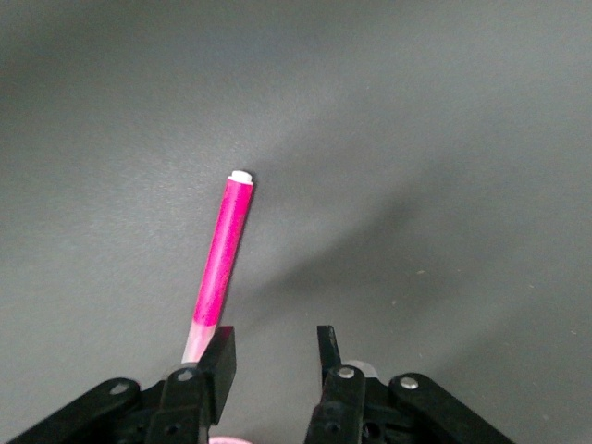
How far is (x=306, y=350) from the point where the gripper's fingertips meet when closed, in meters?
0.076

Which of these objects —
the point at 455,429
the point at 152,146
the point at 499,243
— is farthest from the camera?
the point at 499,243

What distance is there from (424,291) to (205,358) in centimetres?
15.8

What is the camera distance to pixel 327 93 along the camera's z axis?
215 millimetres

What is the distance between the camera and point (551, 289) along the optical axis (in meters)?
0.245

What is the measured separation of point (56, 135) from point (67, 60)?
43 millimetres

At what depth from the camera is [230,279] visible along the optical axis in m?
0.226

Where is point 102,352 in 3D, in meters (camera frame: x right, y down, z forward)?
(-0.125, 0.080, 0.225)

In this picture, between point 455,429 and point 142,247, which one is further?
point 142,247

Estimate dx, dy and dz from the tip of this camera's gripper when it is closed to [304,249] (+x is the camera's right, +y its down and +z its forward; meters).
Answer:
(0.014, -0.048, 0.063)

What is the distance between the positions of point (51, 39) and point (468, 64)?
245 mm

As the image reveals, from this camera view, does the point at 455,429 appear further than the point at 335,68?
No

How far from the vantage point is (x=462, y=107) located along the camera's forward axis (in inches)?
8.78

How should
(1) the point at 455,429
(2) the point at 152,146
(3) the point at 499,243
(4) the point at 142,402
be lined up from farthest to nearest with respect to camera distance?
(3) the point at 499,243
(2) the point at 152,146
(4) the point at 142,402
(1) the point at 455,429

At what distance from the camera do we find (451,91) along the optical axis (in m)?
0.221

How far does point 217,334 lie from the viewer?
0.151 m

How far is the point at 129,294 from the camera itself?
0.222 metres

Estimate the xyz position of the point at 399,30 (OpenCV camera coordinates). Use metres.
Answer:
(0.060, -0.118, 0.214)

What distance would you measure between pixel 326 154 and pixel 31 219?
180mm

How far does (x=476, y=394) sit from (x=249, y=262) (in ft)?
0.610

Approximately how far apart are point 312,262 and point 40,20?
207 mm

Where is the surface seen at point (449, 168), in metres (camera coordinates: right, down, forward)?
(0.096, -0.036, 0.228)

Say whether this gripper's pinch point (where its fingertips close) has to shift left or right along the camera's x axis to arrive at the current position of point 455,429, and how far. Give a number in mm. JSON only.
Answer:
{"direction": "right", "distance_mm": 49}

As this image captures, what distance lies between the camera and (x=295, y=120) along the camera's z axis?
216 millimetres

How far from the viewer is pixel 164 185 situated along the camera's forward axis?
0.705ft

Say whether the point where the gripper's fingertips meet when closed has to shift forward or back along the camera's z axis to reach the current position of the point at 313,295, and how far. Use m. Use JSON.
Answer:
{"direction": "forward", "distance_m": 0.067}
